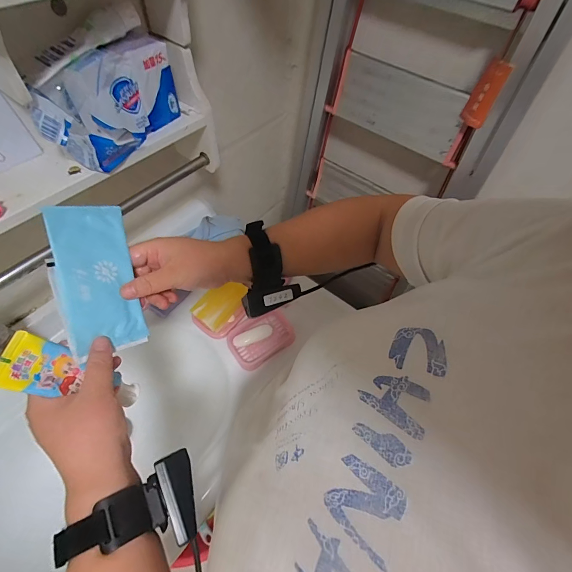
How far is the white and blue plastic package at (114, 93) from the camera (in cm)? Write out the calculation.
Endpoints: (39, 132), (166, 45)
True size: about 20.1 cm
Size in pixels = sqrt((166 - 39)^2 + (132 - 45)^2) = 154 px
Focal length: about 320 px
Depth = focal length * true size / size in pixels = 320 * 20.1 / 154 = 41.8 cm
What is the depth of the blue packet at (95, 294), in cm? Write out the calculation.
Endpoints: (47, 207), (83, 364)
True size: about 15.4 cm
Size in pixels = sqrt((83 - 47)^2 + (364 - 207)^2) = 161 px
Depth = focal length * true size / size in pixels = 320 * 15.4 / 161 = 30.6 cm
